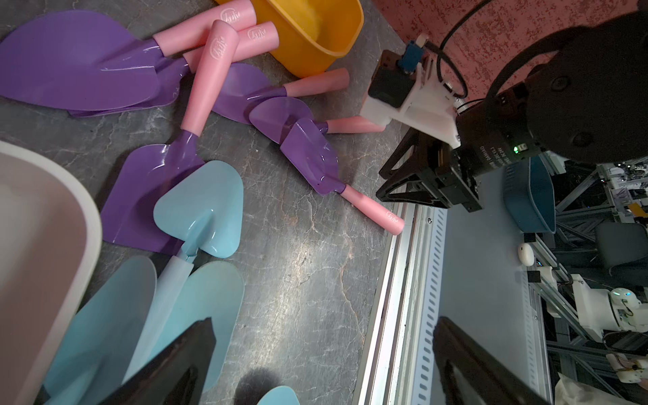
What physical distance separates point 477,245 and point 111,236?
0.603 meters

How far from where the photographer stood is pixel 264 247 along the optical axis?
242 millimetres

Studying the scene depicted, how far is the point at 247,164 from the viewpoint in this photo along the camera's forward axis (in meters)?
0.255

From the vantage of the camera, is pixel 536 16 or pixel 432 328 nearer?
pixel 432 328

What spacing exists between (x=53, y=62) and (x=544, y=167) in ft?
3.502

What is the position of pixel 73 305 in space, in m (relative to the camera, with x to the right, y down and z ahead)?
(-0.127, 0.050, 0.116)

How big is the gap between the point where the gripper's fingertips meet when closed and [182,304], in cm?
14.5

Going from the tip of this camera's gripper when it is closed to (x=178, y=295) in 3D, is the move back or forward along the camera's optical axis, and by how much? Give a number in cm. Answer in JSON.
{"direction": "forward", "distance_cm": 8.4}

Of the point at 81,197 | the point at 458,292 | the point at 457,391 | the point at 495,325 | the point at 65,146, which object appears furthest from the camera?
the point at 495,325

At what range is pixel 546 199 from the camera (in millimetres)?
685

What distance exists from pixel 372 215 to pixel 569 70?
0.223 meters

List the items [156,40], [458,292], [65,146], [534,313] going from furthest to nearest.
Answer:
[534,313]
[458,292]
[156,40]
[65,146]

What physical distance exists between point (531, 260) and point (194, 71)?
82.6 cm

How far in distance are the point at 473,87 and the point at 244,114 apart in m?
0.664

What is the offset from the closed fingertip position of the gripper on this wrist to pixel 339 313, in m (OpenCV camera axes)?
(0.021, 0.076, 0.178)

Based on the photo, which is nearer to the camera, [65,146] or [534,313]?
[65,146]

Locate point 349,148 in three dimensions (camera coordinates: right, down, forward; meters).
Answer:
(0.044, -0.076, 0.353)

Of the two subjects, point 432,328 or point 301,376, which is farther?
point 432,328

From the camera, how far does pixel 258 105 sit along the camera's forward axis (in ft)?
0.860

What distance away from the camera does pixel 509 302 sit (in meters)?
0.522

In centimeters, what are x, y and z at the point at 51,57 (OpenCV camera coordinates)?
(-20.4, -10.2, 17.1)

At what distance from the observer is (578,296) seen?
714 mm

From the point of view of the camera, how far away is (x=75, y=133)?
0.592 feet

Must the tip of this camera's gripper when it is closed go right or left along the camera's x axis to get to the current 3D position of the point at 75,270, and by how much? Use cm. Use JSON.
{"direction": "left", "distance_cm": 13.2}

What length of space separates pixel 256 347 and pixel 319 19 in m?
0.446

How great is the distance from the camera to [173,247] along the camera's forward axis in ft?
0.643

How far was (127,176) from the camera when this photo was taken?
0.602 feet
